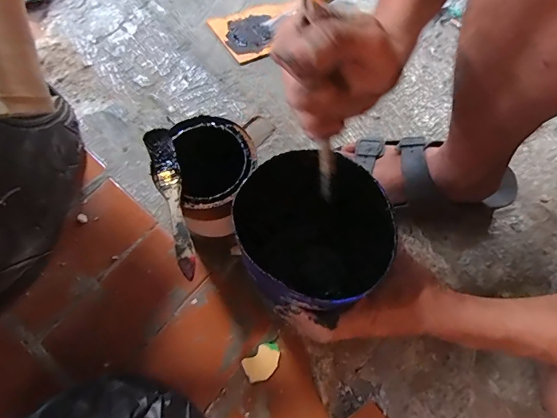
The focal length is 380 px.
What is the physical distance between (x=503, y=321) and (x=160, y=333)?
0.368 m

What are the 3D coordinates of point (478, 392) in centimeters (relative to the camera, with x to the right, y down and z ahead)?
(22.8, 20.9, 43.4)

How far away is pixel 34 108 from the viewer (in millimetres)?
351

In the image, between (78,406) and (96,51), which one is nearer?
(78,406)

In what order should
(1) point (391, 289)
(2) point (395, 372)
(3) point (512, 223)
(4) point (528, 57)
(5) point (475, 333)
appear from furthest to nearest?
1. (3) point (512, 223)
2. (2) point (395, 372)
3. (1) point (391, 289)
4. (5) point (475, 333)
5. (4) point (528, 57)

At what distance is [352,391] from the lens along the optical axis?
1.480ft

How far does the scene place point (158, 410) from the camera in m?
0.378

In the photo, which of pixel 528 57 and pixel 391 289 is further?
pixel 391 289

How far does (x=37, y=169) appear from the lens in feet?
1.483

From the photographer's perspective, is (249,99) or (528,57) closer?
(528,57)

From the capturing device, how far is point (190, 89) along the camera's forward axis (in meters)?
0.602

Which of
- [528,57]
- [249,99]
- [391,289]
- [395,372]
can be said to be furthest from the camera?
[249,99]

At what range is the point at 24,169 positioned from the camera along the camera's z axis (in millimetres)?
432

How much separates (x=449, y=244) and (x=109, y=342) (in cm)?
45.0

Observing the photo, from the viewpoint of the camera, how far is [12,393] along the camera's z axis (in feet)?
1.367

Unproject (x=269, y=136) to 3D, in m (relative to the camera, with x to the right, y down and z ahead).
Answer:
(-0.013, -0.109, 0.569)

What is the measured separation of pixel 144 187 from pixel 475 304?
17.05 inches

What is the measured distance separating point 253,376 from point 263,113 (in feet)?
1.212

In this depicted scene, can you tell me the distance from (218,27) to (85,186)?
0.349m

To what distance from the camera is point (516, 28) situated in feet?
0.720

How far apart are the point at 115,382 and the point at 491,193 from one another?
0.492 meters

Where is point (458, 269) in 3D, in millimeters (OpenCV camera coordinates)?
(233, 79, 491)

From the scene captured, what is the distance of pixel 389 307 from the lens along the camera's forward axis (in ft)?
1.190
